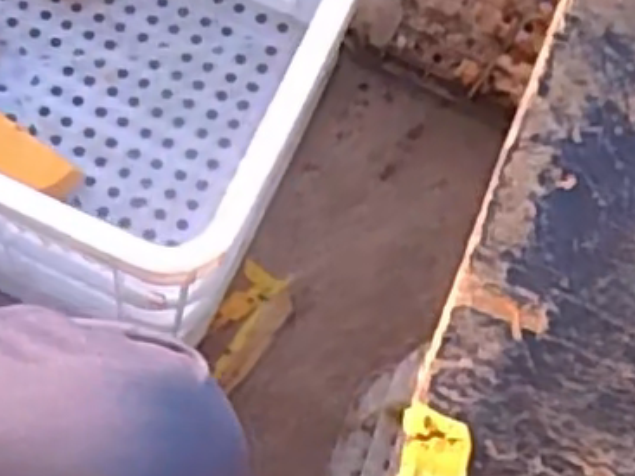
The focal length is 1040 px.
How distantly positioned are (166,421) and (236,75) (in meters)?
0.57

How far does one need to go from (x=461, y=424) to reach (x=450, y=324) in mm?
53

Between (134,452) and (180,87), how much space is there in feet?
1.87

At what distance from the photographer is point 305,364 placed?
843mm

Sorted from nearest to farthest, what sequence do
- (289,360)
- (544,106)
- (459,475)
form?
1. (459,475)
2. (544,106)
3. (289,360)

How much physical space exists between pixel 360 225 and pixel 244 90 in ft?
0.50

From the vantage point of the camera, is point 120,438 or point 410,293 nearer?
point 120,438

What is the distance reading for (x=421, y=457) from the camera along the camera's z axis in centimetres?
53.2

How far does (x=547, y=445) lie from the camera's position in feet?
1.79

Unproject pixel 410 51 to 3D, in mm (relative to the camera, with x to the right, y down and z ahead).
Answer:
(79, -161, 912)

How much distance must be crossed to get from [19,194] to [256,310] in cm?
32.3

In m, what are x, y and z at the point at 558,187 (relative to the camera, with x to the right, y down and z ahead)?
(0.130, -0.027, 0.590)

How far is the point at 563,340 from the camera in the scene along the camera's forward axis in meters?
0.56

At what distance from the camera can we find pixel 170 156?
0.87 metres

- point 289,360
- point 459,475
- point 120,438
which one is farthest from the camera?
point 289,360

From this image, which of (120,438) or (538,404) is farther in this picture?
(538,404)

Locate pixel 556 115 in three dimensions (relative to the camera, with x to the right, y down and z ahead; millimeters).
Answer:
(131, -68, 600)

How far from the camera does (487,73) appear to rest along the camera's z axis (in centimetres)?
88.8

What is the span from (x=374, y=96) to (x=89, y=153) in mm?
252

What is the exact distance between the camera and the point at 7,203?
552 mm

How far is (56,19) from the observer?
2.916 ft

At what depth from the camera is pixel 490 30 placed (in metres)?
0.84

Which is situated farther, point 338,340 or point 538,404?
point 338,340
